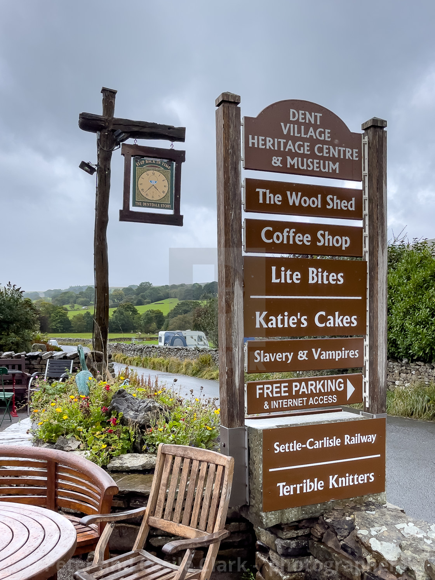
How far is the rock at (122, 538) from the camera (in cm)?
336.5
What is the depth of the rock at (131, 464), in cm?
380.9
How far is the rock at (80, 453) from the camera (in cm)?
391.0
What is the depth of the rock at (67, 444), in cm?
416.8
